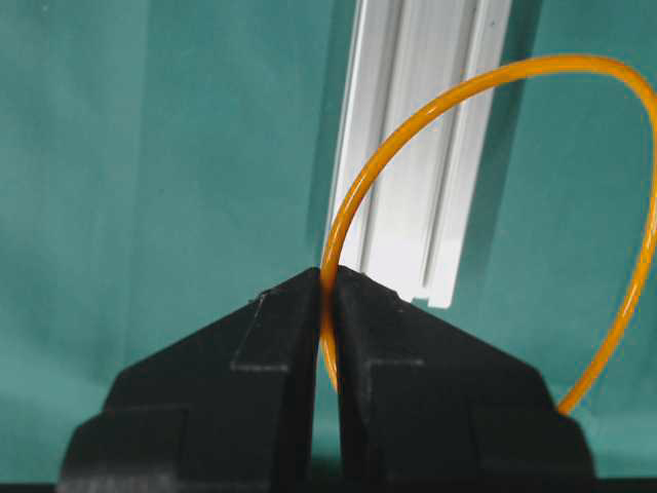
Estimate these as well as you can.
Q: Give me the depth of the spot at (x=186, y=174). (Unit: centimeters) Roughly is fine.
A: 32 cm.
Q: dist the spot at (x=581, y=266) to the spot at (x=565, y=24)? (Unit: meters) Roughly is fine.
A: 0.13 m.
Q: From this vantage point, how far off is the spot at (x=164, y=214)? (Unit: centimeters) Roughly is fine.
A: 33 cm.
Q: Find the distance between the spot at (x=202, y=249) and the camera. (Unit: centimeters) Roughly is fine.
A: 34 cm.
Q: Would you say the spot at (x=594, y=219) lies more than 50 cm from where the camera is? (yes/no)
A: No.
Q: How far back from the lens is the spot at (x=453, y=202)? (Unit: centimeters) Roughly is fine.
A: 31 cm.
